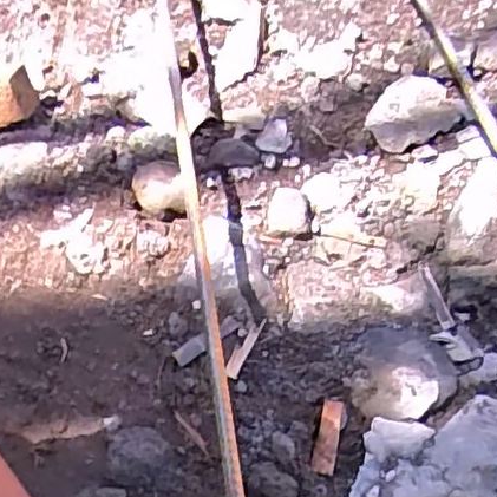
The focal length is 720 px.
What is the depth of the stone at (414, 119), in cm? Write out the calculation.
Endpoints: (376, 142), (446, 87)
Physical span ≈ 8.2 cm
Span in pixels = √((446 - 376)² + (142 - 87)²) = 89 px
Depth = focal length × physical span / span in pixels = 720 × 8.2 / 89 = 66.3 cm
